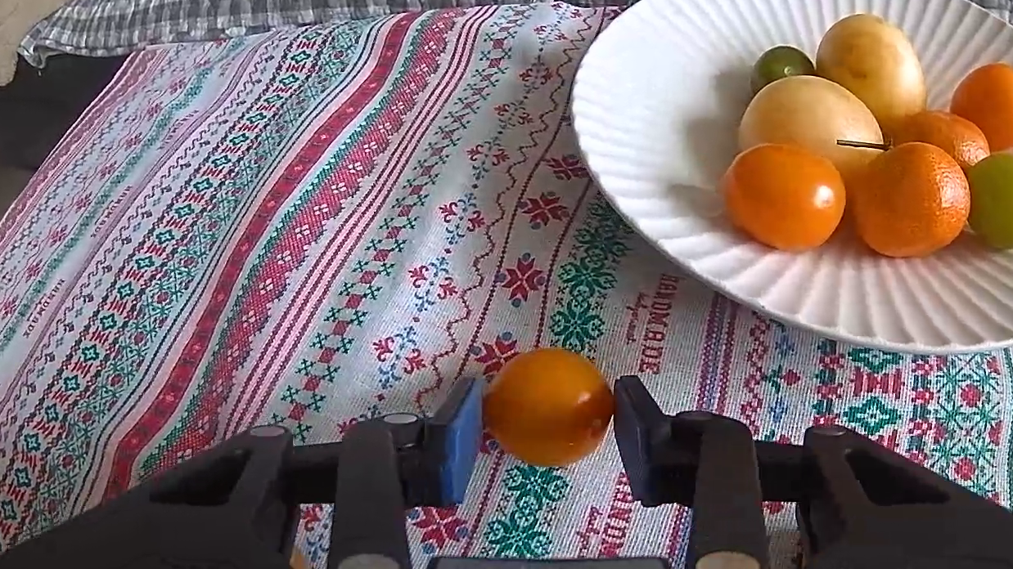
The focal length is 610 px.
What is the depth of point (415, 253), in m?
0.21
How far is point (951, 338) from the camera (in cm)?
12.3
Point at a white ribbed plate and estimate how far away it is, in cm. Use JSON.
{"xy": [658, 102], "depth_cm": 21.8}
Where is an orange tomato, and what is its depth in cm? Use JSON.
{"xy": [549, 405], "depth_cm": 13.6}
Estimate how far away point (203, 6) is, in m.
0.40
